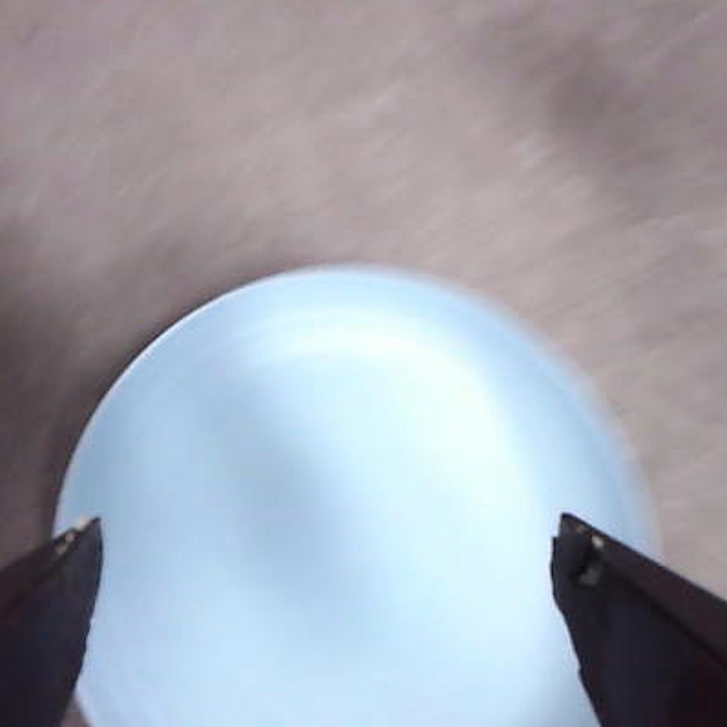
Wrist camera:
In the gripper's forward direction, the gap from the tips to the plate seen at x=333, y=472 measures 0.16 m.
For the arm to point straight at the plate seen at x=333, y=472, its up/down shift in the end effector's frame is 0.07 m down.
